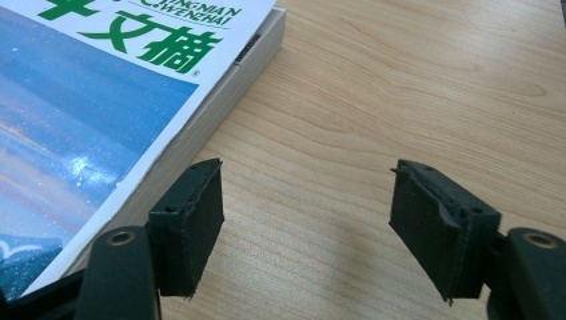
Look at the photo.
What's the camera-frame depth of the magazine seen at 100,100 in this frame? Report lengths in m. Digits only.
0.122
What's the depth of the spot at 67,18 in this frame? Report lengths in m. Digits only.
0.149
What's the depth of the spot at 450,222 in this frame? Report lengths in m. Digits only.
0.069
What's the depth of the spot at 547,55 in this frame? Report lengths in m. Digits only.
0.203
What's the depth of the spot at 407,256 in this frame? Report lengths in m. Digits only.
0.119
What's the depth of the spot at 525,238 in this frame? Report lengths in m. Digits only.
0.061
